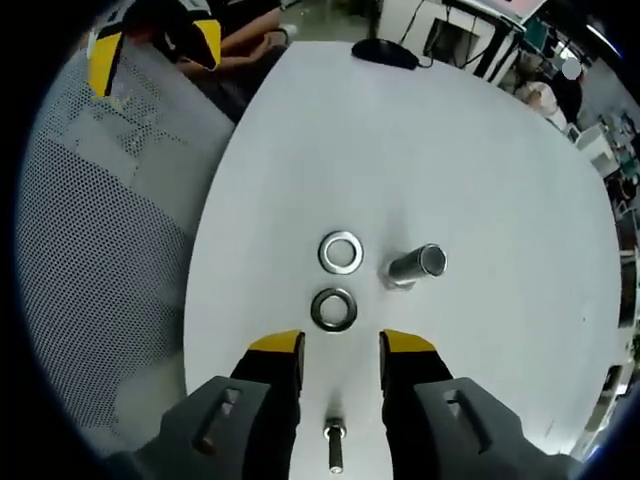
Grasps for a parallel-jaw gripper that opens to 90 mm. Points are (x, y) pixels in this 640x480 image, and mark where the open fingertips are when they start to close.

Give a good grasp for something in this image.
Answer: [[402, 234], [426, 298]]

